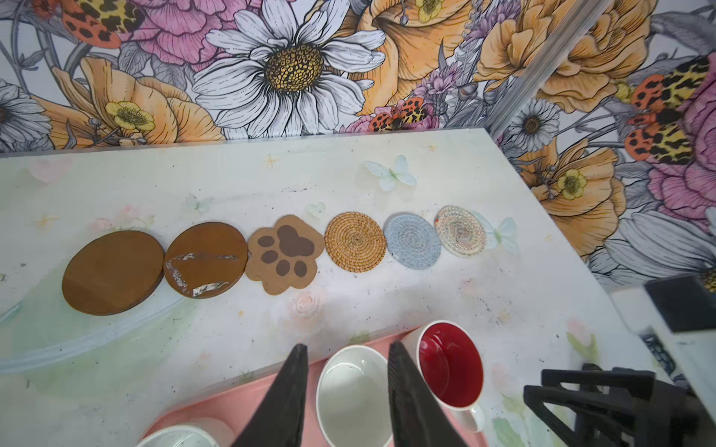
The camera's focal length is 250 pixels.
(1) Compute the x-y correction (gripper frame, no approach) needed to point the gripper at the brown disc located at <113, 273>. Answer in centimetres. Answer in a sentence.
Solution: The in-plane displacement from the gripper axis to the brown disc located at <113, 273> amounts to 30.7 cm to the left and 12.5 cm down.
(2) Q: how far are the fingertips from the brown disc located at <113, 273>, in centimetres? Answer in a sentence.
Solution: The Euclidean distance from the gripper fingertips to the brown disc located at <113, 273> is 39.0 cm.
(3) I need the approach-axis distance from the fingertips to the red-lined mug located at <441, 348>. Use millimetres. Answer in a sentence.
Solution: Along where the gripper points, the separation between its tips and the red-lined mug located at <441, 348> is 169 mm.
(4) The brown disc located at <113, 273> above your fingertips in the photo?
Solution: Yes.
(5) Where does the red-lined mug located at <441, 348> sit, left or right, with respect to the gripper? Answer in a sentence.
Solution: With respect to the fingers, the red-lined mug located at <441, 348> is located on the right.
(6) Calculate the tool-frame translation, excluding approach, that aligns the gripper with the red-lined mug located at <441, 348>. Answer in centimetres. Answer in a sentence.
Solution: Aligning the claw with the red-lined mug located at <441, 348> in the gripper's own frame takes 13.0 cm to the right and 22.0 cm down.
